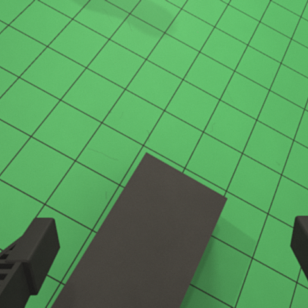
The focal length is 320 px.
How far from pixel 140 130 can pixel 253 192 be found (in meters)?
0.092

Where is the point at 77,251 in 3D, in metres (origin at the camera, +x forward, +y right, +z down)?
(0.190, -0.045, 0.058)

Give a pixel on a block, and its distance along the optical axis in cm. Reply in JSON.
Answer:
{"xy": [146, 242], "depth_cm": 16.7}

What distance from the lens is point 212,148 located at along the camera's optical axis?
230 millimetres

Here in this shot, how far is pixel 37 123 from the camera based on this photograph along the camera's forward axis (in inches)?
8.48

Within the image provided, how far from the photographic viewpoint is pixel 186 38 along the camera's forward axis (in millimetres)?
265

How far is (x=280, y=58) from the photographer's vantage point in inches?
10.77

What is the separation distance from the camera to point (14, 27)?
0.790ft

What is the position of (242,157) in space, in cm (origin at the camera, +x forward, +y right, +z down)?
(23.1, 6.6, 0.2)

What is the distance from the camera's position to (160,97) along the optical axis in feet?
0.782

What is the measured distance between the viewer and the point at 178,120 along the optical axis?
0.767 ft

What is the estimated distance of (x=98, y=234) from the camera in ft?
0.542
